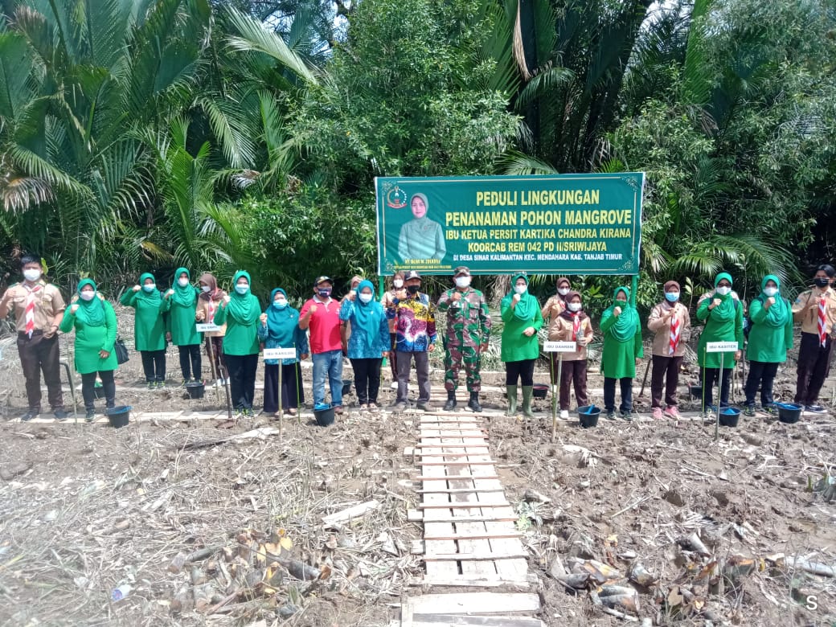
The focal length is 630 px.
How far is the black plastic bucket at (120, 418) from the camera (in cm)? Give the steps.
Opposite edges: (106, 414), (129, 414)
Physical span ≈ 25.8 cm
Apparent span = 129 - 106 = 23 px
Depth = focal length · physical span / apparent span = 630 · 25.8 / 23 = 706.7 cm
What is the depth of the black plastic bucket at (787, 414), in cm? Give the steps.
Opposite edges: (777, 410), (802, 410)
Physical span ≈ 28.1 cm
Apparent span = 802 - 777 = 25 px
Depth = focal length · physical span / apparent span = 630 · 28.1 / 25 = 708.1 cm
